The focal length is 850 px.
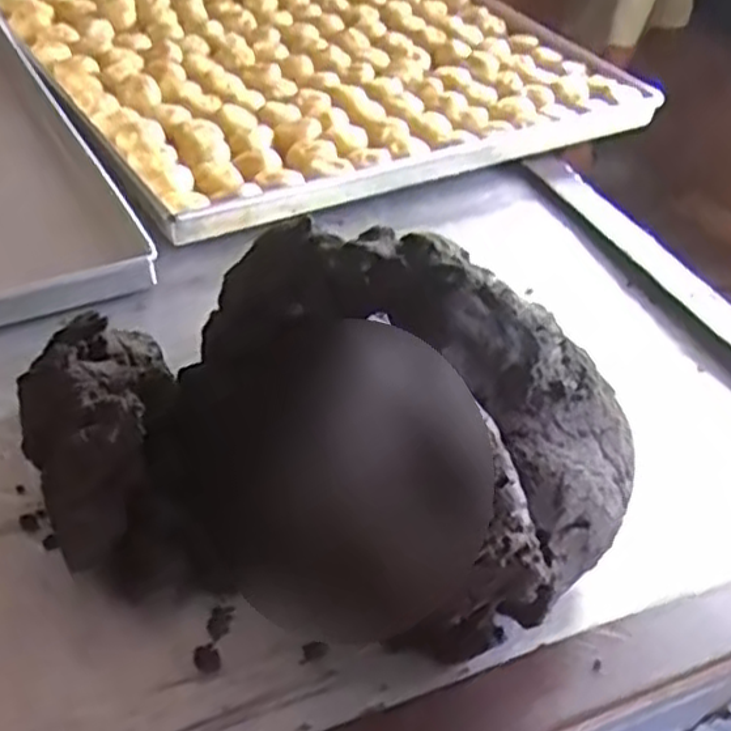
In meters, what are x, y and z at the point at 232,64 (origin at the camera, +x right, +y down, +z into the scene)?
(-0.127, -0.285, 0.816)

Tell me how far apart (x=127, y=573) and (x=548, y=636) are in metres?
0.209

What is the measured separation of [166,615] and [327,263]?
192 mm

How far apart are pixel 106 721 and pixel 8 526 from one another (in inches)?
4.99

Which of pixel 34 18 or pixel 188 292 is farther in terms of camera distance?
pixel 34 18

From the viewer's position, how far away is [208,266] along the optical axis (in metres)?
0.615

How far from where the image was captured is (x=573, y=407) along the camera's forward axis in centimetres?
41.4

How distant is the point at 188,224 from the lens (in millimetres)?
599

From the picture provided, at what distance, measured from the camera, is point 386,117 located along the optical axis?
0.764 m

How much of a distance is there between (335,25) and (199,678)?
2.387 feet

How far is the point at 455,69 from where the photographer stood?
84.9 centimetres

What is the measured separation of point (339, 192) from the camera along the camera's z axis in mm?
668

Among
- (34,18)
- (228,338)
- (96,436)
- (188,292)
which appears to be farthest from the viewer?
(34,18)

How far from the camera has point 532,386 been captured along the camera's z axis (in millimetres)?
414

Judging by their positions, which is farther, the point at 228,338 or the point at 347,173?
the point at 347,173

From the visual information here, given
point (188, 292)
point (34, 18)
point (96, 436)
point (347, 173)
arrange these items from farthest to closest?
point (34, 18), point (347, 173), point (188, 292), point (96, 436)

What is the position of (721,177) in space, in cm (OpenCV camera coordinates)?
(88.7, -46.9, 214.5)

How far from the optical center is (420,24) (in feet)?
3.038

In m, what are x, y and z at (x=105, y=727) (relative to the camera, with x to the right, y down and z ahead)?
(-0.112, 0.155, 0.361)

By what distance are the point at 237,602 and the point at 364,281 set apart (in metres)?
0.173

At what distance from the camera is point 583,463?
0.395m

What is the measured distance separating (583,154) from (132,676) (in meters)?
1.743

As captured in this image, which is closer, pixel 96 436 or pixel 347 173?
pixel 96 436
